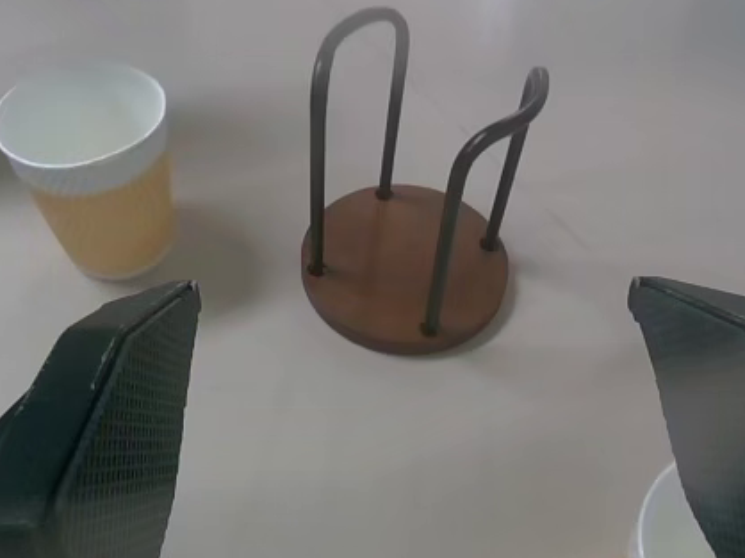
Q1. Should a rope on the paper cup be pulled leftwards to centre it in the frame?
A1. No.

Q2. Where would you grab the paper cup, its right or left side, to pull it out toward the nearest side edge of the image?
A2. Left.

